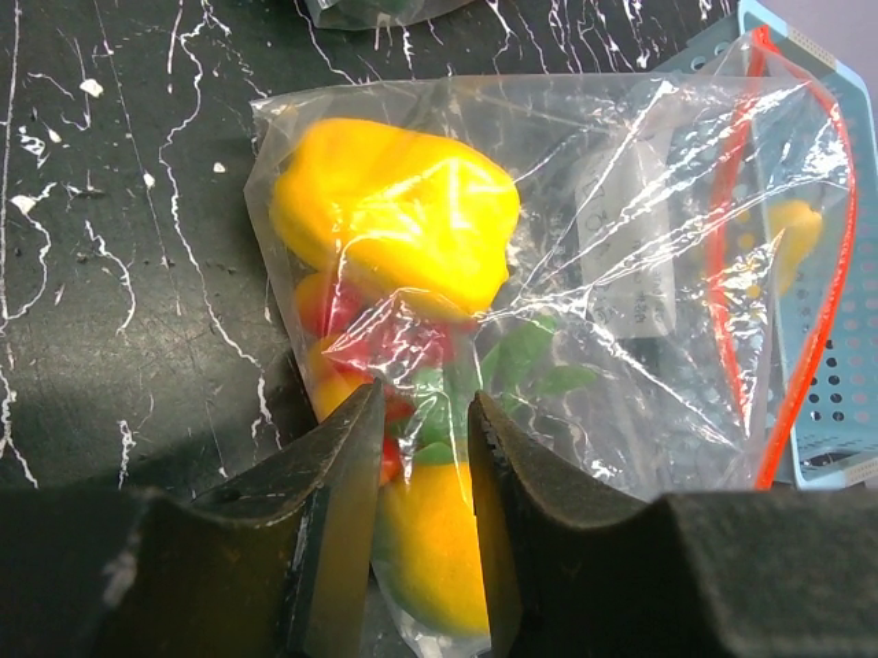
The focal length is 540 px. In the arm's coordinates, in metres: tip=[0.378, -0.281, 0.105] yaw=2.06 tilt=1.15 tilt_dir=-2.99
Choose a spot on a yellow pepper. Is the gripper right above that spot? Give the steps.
Yellow pepper: at (413, 209)
Going straight down, the gripper lands at: (298, 407)
Offset right in the image ≈ 0.006 m
Offset up in the image ≈ 0.062 m
Image right, in the arm's axes = (cos(yaw), sin(yaw)) = (cos(2.06), sin(2.06)) = (-0.470, 0.883)
Image up, in the arm's axes = (-sin(yaw), cos(yaw)) = (-0.883, -0.470)
Move = offset right · image right + offset up · image up = 0.006 · (-0.470, 0.883) + 0.062 · (-0.883, -0.470) = (-0.058, -0.024) m
Goal = tip + move = (0.378, -0.281) + (-0.058, -0.024) = (0.320, -0.305) m
Length of the move = √((-0.058)² + (-0.024)²) = 0.063 m
Lined up (within 0.02 m)? 0.063 ≥ 0.02, so no
